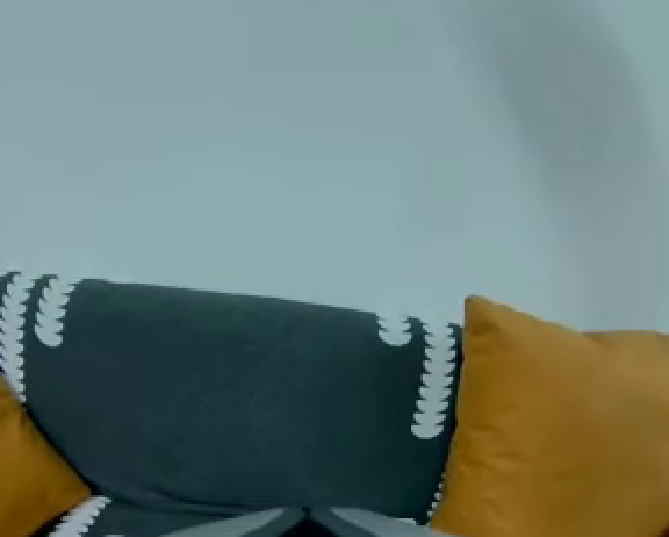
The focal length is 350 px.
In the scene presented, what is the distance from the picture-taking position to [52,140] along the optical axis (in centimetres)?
42.2

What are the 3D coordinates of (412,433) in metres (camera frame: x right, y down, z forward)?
(0.110, 0.222, 0.436)

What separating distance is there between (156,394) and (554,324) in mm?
509

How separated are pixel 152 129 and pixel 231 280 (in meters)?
0.235

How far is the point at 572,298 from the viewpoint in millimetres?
540

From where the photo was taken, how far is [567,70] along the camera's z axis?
19.51 inches

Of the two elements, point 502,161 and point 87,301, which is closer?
point 87,301

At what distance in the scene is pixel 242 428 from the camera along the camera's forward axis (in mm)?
405

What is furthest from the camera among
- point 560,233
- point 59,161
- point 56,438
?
point 560,233

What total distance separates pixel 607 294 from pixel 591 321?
0.202ft

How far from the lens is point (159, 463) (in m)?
0.385

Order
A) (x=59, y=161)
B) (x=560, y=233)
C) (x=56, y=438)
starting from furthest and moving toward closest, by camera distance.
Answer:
1. (x=560, y=233)
2. (x=59, y=161)
3. (x=56, y=438)

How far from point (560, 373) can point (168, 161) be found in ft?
1.817

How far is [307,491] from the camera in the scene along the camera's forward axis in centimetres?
41.4

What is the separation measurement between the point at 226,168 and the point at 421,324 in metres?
0.340

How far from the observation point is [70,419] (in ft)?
1.210

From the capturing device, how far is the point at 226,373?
410mm

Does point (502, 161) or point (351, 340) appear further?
point (502, 161)

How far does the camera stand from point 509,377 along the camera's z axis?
13.99 inches

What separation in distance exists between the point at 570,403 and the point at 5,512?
661 millimetres

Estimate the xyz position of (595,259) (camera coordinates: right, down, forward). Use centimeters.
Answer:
(45.2, -3.4, 54.2)

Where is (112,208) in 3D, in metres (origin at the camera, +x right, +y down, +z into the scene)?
(-0.305, -0.095, 0.446)
